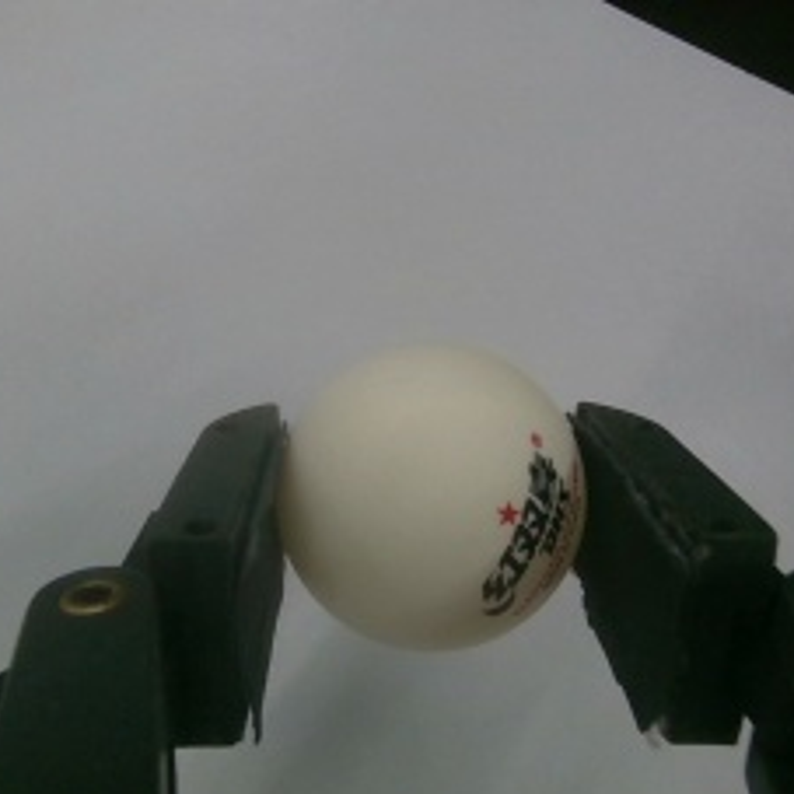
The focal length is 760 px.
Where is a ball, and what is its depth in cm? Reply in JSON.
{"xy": [428, 494], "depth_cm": 7.1}
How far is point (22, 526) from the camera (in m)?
0.15
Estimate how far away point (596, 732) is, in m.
0.15
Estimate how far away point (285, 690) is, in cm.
14.4
